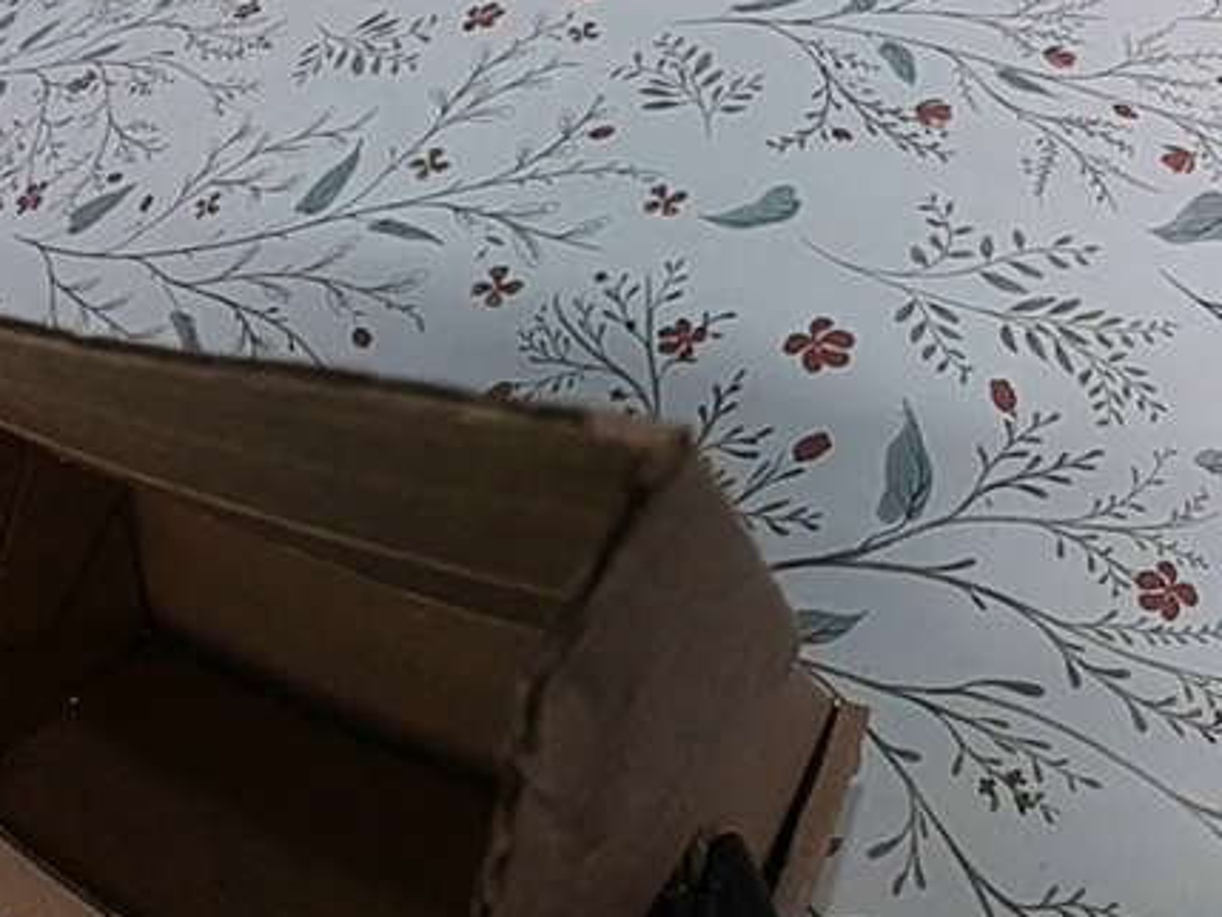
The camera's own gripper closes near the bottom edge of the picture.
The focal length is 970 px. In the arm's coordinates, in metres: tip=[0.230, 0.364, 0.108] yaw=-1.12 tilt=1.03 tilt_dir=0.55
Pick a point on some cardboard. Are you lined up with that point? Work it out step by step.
Cardboard: at (311, 699)
Going straight down, the gripper lands at: (768, 905)
Error right in the image: about -0.095 m
Error up in the image: about 0.042 m
Image right, in the arm's axes = (cos(yaw), sin(yaw)) = (cos(-1.12), sin(-1.12)) = (0.436, -0.900)
Image up, in the arm's axes = (-sin(yaw), cos(yaw)) = (0.900, 0.436)
Move = error right * image right + error up * image up = -0.095 * (0.436, -0.900) + 0.042 * (0.900, 0.436) = (-0.004, 0.104) m
Target = tip + move = (0.230, 0.364) + (-0.004, 0.104) = (0.226, 0.468) m
Length of the move = sqrt((-0.004)^2 + 0.104^2) = 0.104 m
Lined up (within 0.02 m)? 0.104 >= 0.02, so no
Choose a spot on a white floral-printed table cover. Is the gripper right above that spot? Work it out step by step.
White floral-printed table cover: at (1058, 149)
Going straight down, the gripper lands at: (768, 905)
Error right in the image: about 0.099 m
Error up in the image: about 0.196 m
Image right, in the arm's axes = (cos(yaw), sin(yaw)) = (cos(-1.12), sin(-1.12)) = (0.436, -0.900)
Image up, in the arm's axes = (-sin(yaw), cos(yaw)) = (0.900, 0.436)
Move = error right * image right + error up * image up = 0.099 * (0.436, -0.900) + 0.196 * (0.900, 0.436) = (0.220, -0.004) m
Target = tip + move = (0.230, 0.364) + (0.220, -0.004) = (0.450, 0.360) m
Length of the move = sqrt(0.220^2 + (-0.004)^2) = 0.220 m
Lined up (within 0.02 m)? 0.220 >= 0.02, so no
